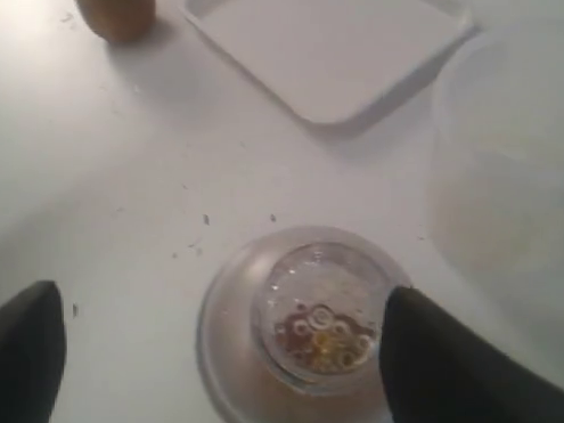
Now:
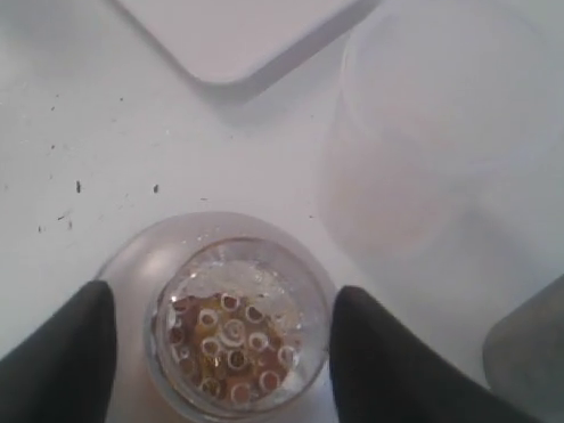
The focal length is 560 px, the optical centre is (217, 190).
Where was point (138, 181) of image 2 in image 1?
[256, 213]
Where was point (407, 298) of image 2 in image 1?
[525, 315]
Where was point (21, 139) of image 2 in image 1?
[159, 183]
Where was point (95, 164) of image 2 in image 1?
[219, 200]
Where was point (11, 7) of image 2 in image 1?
[151, 76]
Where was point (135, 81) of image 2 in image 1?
[252, 128]
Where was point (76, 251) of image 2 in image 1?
[205, 274]
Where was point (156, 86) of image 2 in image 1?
[271, 130]
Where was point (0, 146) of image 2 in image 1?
[143, 189]
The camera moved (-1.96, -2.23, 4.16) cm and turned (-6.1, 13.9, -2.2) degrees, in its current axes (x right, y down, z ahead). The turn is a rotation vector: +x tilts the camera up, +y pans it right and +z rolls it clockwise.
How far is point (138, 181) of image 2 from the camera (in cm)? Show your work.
Same point in image 1: (256, 213)
Lens distortion: small
Without the rotation = (256, 213) rotated by (6.1, -13.9, 2.2) degrees = (119, 152)
Shift in y = 152 − 181 = -29 px
Pixels from centre = 152 − 190 = -38 px
Depth = (focal length × move down − pixels from centre × move ahead) ÷ shift = (560 × (-2.23) − (-38) × 4.16) ÷ (-29) = (-1248.8 − (-158.08)) ÷ (-29) = -1090.72 ÷ (-29) = 37.6 cm
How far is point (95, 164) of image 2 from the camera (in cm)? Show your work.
Same point in image 1: (219, 200)
Lens distortion: small
Without the rotation = (219, 200) rotated by (6.1, -13.9, 2.2) degrees = (81, 137)
Shift in y = 137 − 164 = -27 px
Pixels from centre = 137 − 190 = -53 px
Depth = (focal length × move down − pixels from centre × move ahead) ÷ shift = (560 × (-2.23) − (-53) × 4.16) ÷ (-27) = (-1248.8 − (-220.48)) ÷ (-27) = -1028.32 ÷ (-27) = 38.1 cm
